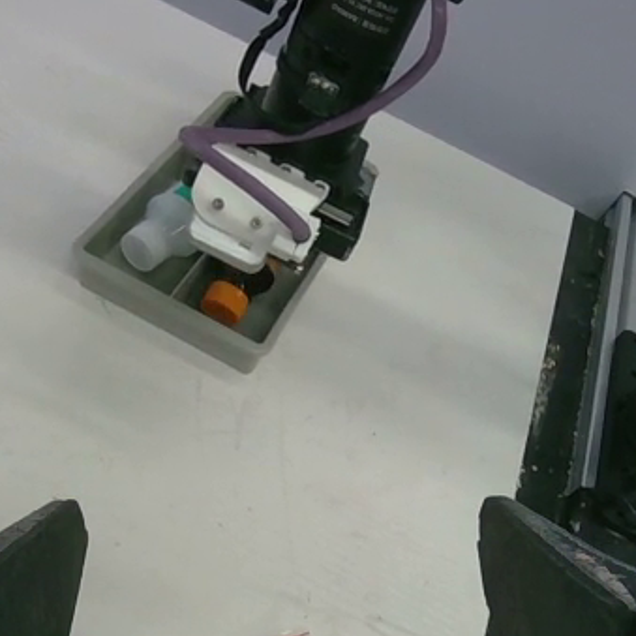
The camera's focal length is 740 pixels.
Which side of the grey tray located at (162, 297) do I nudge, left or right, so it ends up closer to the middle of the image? Left
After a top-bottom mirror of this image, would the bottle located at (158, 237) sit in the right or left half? Left
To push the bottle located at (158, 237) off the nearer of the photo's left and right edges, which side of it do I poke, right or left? Right
